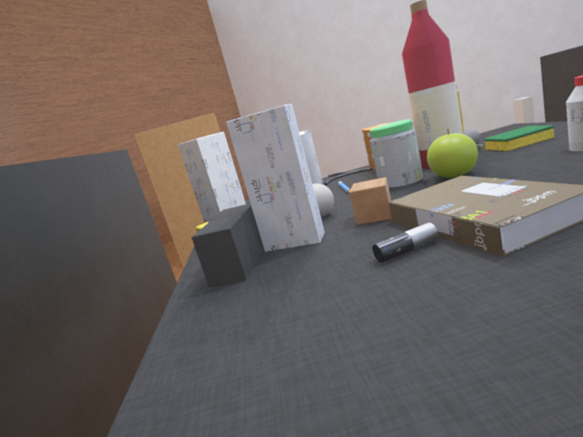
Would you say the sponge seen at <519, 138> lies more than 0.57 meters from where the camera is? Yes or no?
Yes.
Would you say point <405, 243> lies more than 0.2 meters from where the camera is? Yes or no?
Yes.
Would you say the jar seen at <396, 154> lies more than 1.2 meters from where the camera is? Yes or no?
No.
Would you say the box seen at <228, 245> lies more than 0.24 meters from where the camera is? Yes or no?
Yes.
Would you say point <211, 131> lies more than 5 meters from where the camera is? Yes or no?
No.
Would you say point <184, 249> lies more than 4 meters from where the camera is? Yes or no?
No.
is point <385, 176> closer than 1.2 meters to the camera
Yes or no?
Yes.
